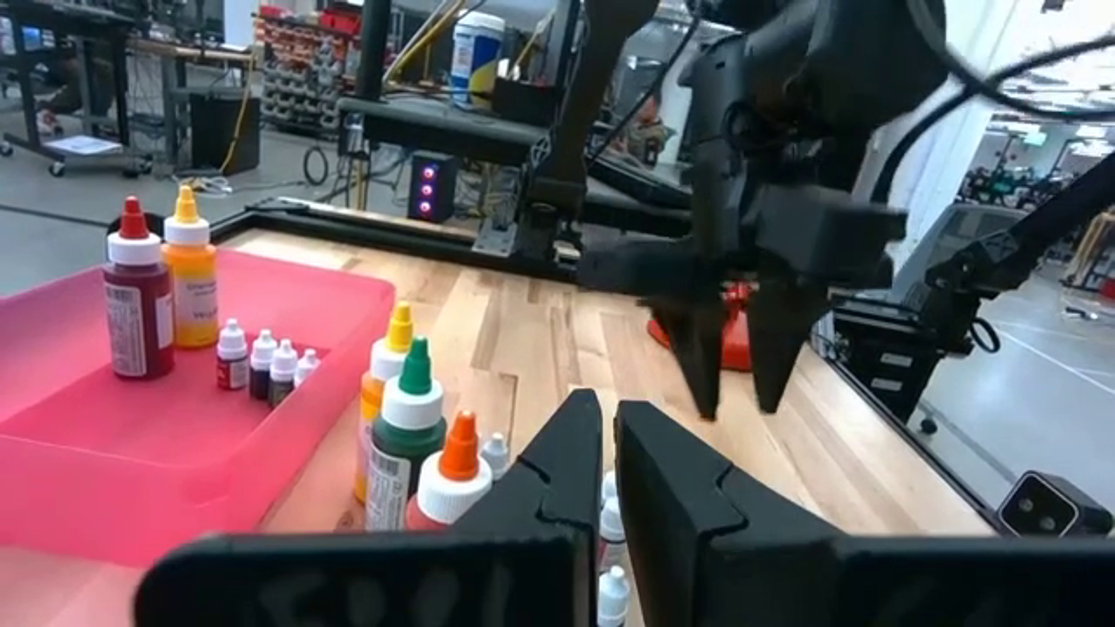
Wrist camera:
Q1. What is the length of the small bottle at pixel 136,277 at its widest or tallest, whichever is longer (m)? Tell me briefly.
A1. Tip to tip, the small bottle at pixel 136,277 measures about 0.124 meters.

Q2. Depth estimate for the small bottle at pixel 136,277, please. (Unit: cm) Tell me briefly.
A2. The small bottle at pixel 136,277 sits 36.5 centimeters from the camera.

